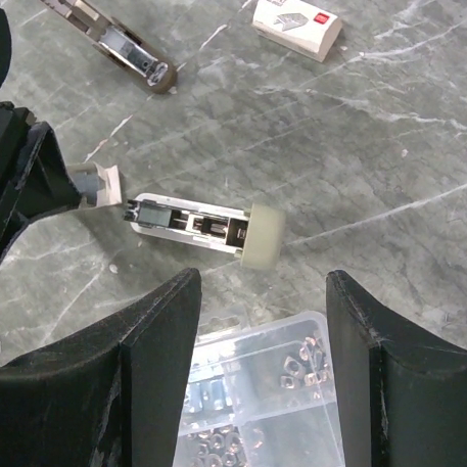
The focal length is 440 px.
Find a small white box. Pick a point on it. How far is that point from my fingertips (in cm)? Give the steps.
Where the fingertips would meet: at (262, 280), depth ≈ 14.9 cm
Small white box: at (294, 22), depth ≈ 29.2 cm
Ahead = object depth − fingertip depth = 29.2 − 14.9 = 14.3 cm
Right of the fingertips ≈ 1.6 cm
Down from the fingertips ≈ -15.2 cm
Straight-line distance = √(ahead² + right² + down²) = √(14.3² + 1.6² + (-15.2)²) = 20.9 cm
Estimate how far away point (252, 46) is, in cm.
32.1
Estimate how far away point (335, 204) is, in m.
0.296
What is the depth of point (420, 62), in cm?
28.9
